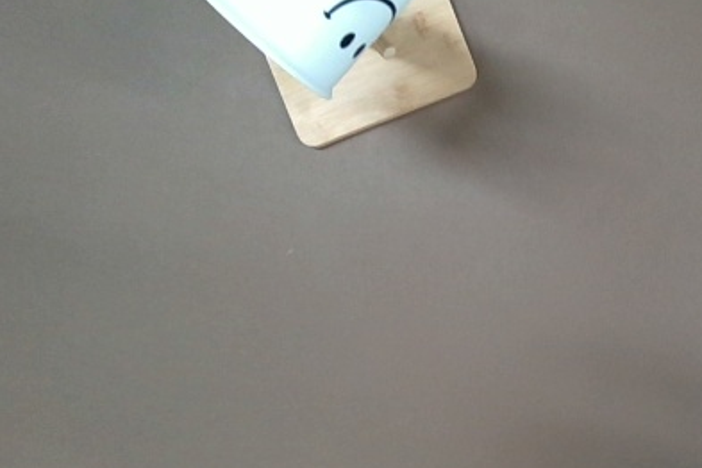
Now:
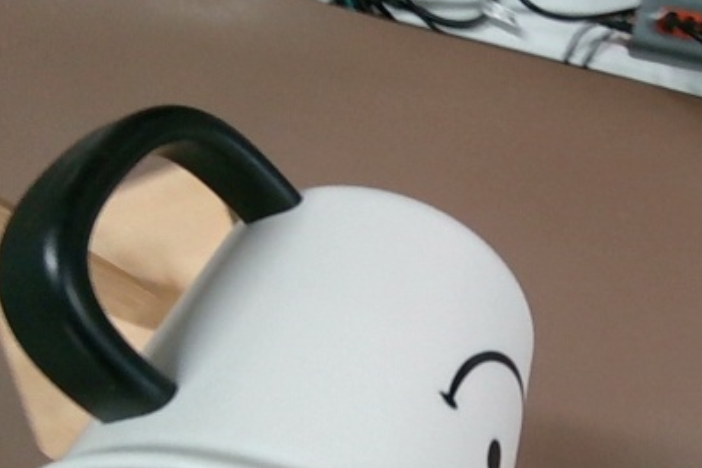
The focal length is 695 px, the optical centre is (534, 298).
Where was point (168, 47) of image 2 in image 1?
out of view
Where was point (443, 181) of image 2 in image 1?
out of view
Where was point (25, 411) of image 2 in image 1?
[282, 104]
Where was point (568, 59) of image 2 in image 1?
out of view
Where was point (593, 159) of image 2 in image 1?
out of view
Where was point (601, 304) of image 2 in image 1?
out of view
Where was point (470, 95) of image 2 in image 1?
out of view
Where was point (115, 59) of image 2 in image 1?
out of view
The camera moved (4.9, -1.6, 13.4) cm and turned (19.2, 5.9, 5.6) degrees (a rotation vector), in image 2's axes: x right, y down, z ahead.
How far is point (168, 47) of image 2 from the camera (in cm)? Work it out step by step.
Match in image 1: out of view, so can't triangulate
Depth: about 51.8 cm
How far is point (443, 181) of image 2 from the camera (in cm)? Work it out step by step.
Match in image 1: out of view, so can't triangulate
Depth: about 51.4 cm
